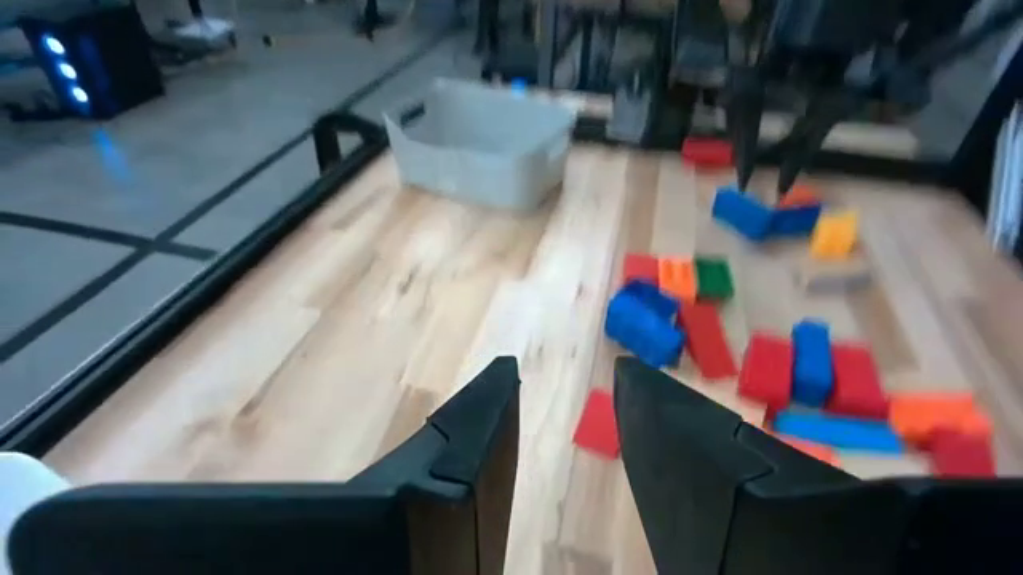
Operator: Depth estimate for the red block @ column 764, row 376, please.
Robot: The camera is 14.2 inches from the red block @ column 764, row 376.
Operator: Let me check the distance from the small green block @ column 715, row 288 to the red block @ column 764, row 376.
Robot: ~4.5 inches
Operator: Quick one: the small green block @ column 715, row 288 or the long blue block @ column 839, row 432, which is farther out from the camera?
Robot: I'd go with the small green block.
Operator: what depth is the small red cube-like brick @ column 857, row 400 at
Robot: Roughly 13.6 inches from the viewpoint.
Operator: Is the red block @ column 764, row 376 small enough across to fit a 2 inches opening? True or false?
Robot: true
